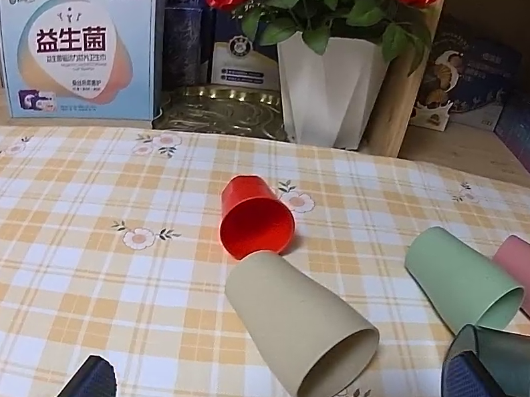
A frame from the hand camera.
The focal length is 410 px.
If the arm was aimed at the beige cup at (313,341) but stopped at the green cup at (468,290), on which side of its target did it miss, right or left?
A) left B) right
B
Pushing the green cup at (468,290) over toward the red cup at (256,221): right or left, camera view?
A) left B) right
A
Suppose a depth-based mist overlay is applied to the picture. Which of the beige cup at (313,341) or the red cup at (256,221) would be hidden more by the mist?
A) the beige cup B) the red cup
B
